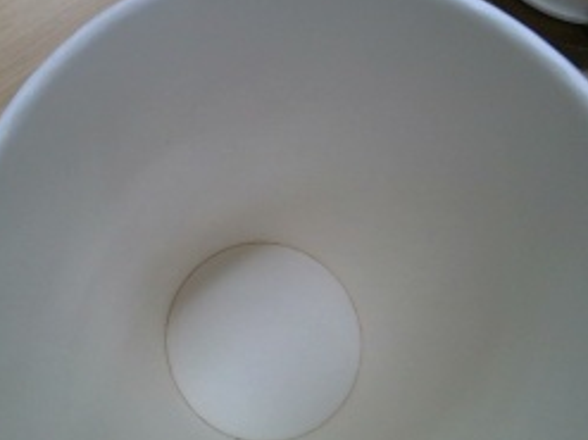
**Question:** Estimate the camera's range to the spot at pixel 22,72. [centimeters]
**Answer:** 17.6

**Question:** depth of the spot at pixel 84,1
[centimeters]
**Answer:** 19.0

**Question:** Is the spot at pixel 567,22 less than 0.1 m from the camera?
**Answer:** no

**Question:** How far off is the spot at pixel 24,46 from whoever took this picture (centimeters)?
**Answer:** 18.0

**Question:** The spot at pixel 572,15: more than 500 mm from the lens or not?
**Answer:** no

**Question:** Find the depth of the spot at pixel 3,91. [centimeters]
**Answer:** 17.3

